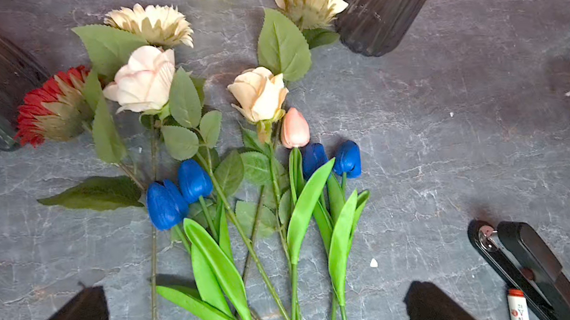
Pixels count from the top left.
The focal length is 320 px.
If I'm looking through this camera, how far away is the pink tulip, in cm?
36.9 cm

How far left or right of the fingertips is the pink tulip, in cm?
right: 4.3 cm

